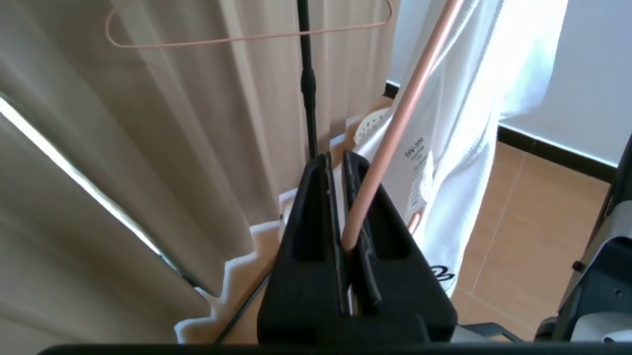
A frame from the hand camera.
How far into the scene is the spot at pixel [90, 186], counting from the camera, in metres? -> 0.581 metres
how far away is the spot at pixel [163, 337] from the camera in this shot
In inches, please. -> 40.2 inches
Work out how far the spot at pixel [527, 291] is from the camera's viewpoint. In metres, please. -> 1.159 metres
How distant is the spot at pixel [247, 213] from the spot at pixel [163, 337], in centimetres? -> 47.8 centimetres
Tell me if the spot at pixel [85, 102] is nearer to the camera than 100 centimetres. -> yes
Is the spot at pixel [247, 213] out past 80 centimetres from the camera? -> yes
